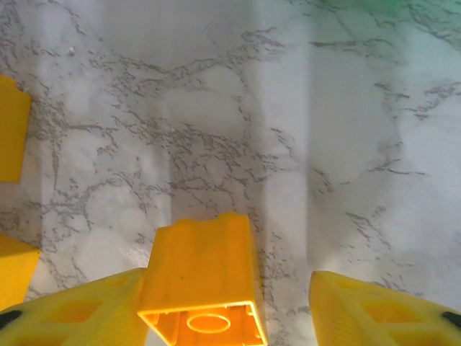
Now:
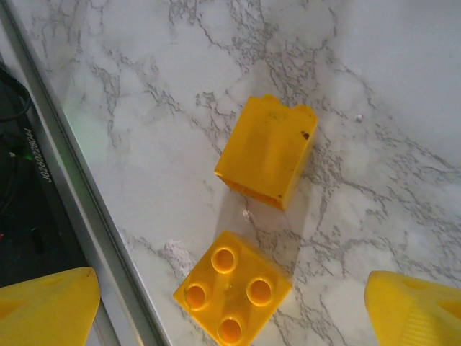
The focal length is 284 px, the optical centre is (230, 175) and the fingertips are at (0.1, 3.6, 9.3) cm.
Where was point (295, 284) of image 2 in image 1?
[46, 256]
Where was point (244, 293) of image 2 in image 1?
out of view
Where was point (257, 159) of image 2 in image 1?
out of view
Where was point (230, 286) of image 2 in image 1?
out of view
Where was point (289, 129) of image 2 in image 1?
out of view
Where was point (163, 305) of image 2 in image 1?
out of view
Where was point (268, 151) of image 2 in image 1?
out of view
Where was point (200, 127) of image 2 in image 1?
out of view
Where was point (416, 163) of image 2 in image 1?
[134, 80]
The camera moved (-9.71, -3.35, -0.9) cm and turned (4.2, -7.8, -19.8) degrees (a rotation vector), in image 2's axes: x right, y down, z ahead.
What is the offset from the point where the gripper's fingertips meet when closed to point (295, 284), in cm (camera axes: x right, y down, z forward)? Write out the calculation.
Match in image 1: (46, 256)
Lens distortion: small
With the camera's turn undone = (46, 256) rotated by (-4.2, 7.8, 19.8) degrees = (76, 214)
Disparity in x = 76 - 295 = -219 px
Pixels from centre = 76 - 230 = -154 px
Depth = (focal length * move right - pixels from centre * move ahead) / disparity = (284 * (-9.71) - (-154) * (-0.9)) / (-219) = (-2757.64 - 138.6) / (-219) = -2896.24 / (-219) = 13.2 cm
Right of the camera = (x - centre x) * depth / focal length = (295 - 230) * 13.2 / 284 = 3.0 cm
Down from the camera = (y - centre y) * depth / focal length = (284 - 175) * 13.2 / 284 = 5.1 cm
From the fingertips = (right, down, depth) - fingertips = (3.0, 5.1, 13.2) - (0.1, 3.6, 9.3) = (2.9, 1.5, 3.9) cm
Would the fingertips close on that exact spot? no
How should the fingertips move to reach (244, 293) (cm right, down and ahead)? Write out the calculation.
Match in image 1: out of view, so can't triangulate
Depth by eye: about 10.9 cm
Right of the camera = (x - centre x) * depth / focal length = (244 - 230) * 10.9 / 284 = 0.5 cm
Down from the camera = (y - centre y) * depth / focal length = (293 - 175) * 10.9 / 284 = 4.5 cm
From the fingertips = (right, down, depth) - fingertips = (0.5, 4.5, 10.9) - (0.1, 3.6, 9.3) = (0.4, 0.9, 1.6) cm
Would the fingertips close on that exact spot? maybe
